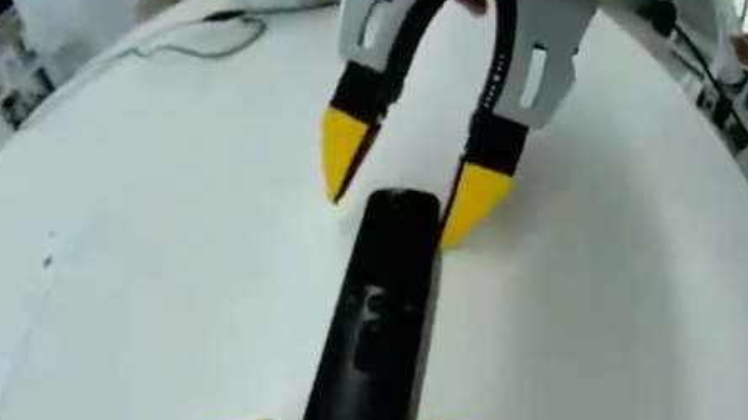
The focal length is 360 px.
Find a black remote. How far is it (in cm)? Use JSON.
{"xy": [357, 419], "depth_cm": 11.5}
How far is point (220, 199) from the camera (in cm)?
21.4
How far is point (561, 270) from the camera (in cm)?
15.6
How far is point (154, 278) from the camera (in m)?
0.18
